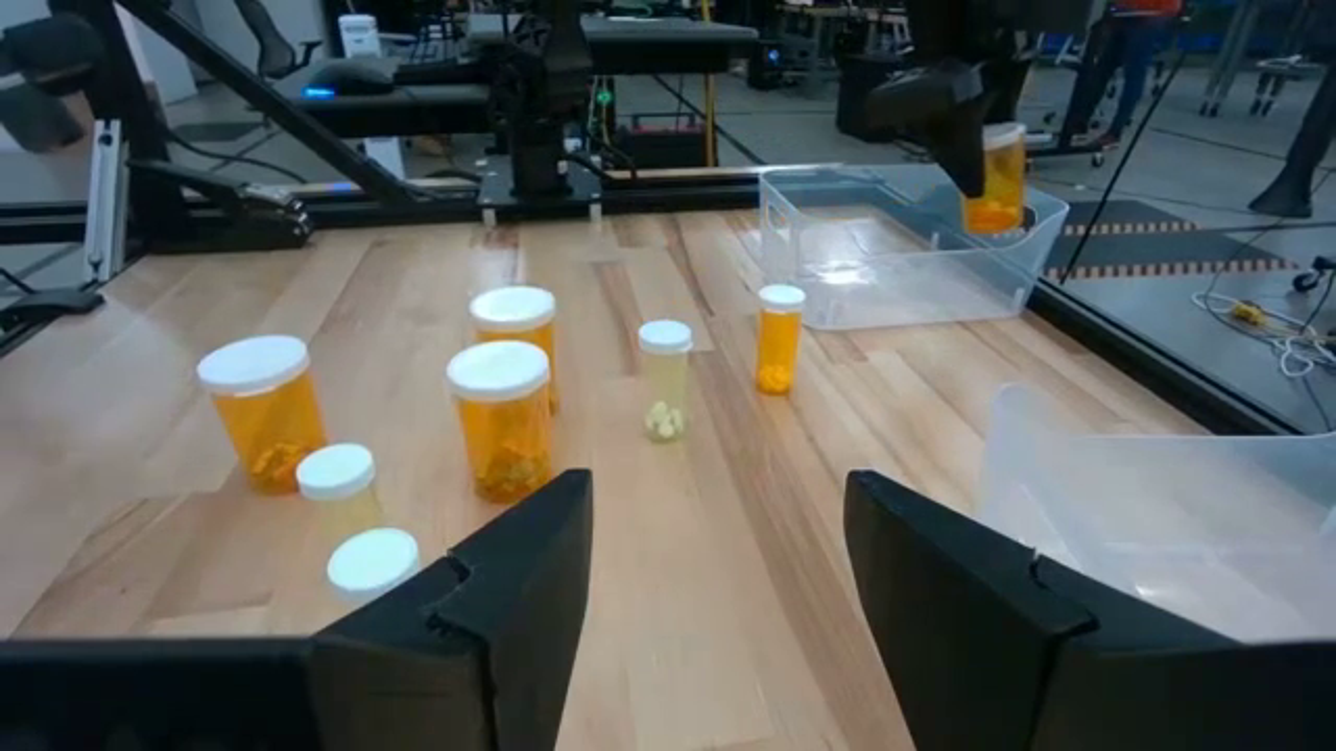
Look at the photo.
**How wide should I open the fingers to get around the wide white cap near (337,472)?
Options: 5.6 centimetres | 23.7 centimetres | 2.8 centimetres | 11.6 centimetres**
2.8 centimetres

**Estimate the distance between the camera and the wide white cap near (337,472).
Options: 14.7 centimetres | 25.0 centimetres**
25.0 centimetres

